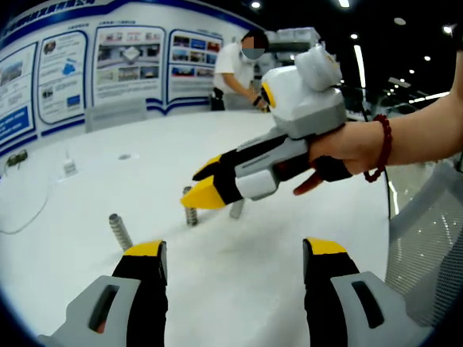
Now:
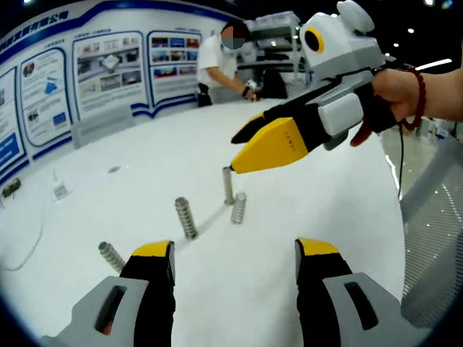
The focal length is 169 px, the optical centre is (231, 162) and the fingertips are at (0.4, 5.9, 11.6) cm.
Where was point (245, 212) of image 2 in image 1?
[243, 209]
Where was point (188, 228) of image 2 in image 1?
[190, 215]
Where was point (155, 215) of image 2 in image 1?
[161, 201]
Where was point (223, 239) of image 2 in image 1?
[222, 231]
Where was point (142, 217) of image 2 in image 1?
[148, 202]
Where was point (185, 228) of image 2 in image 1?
[188, 214]
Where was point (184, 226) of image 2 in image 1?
[187, 213]
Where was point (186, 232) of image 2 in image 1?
[188, 219]
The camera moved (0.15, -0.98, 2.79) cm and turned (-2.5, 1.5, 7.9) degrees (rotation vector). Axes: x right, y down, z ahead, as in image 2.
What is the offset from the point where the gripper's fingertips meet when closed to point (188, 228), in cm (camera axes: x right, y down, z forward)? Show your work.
In image 1: (190, 215)
Lens distortion: too large to triangulate
Estimated depth: about 18.2 cm
Right of the camera: about -5.1 cm
Down from the camera: about 7.7 cm
Offset = (right, down, depth) - fingertips = (-5.1, 7.7, 18.2) - (0.4, 5.9, 11.6) = (-5.5, 1.8, 6.6) cm
Between the fingers? no
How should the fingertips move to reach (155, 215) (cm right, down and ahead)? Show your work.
In image 1: (161, 201)
Lens distortion: too large to triangulate
Estimated depth: about 22.8 cm
Right of the camera: about -11.5 cm
Down from the camera: about 8.0 cm
Offset = (right, down, depth) - fingertips = (-11.5, 8.0, 22.8) - (0.4, 5.9, 11.6) = (-11.9, 2.1, 11.2) cm
Between the fingers? no
